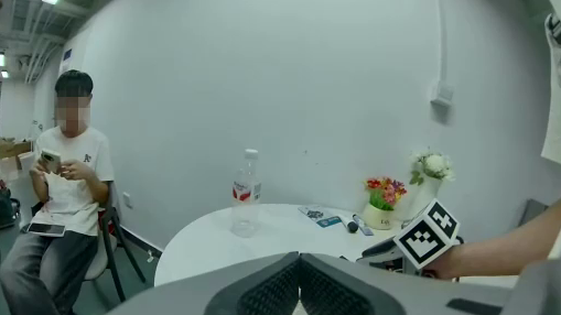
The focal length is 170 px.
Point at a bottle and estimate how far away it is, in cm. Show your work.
Pixel: (247, 184)
Edge pixels: (232, 192), (259, 193)
Size in pixels = sqrt((259 - 232)**2 + (193 - 192)**2) = 27 px
Physical size ~ 6.5 cm
Distance from the camera = focal length * physical size / size in pixels = 170 * 6.5 / 27 = 40.9 cm
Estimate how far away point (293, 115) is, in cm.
65.5
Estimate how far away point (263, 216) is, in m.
0.545
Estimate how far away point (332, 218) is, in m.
0.603
